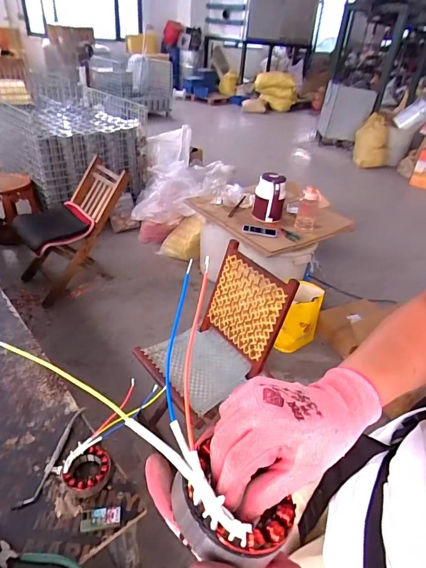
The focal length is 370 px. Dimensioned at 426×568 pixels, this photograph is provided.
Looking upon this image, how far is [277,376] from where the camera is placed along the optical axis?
5.598 feet

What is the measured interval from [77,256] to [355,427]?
1.898 m

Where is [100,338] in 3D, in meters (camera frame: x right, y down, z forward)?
(-0.554, 0.267, 1.813)

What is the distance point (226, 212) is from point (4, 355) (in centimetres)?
131.1

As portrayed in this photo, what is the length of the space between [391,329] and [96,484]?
1.975 feet

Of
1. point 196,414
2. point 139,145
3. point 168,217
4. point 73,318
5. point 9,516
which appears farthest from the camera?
point 139,145

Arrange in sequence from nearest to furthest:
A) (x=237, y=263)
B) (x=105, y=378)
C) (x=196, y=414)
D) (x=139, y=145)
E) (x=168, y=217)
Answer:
(x=196, y=414), (x=237, y=263), (x=105, y=378), (x=168, y=217), (x=139, y=145)

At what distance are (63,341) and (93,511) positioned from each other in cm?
126.0

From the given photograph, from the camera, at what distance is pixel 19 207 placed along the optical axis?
237.1 cm

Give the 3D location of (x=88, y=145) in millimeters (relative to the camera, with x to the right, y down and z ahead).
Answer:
(-803, -893, 2387)

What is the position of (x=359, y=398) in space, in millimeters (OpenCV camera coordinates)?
(118, 92, 297)

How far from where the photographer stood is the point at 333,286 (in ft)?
7.515

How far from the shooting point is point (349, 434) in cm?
27.8

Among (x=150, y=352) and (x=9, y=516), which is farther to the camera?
(x=150, y=352)

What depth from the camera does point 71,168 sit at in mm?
2372

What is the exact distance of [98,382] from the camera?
1666 mm

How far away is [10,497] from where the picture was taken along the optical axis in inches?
27.31

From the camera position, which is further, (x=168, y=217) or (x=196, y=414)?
(x=168, y=217)

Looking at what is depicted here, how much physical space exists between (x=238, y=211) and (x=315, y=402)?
1735 millimetres

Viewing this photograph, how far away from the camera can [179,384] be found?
116.0 centimetres

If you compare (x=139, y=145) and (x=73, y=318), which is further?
(x=139, y=145)

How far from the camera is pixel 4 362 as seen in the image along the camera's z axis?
37.22 inches

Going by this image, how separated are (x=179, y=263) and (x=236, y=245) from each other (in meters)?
1.221
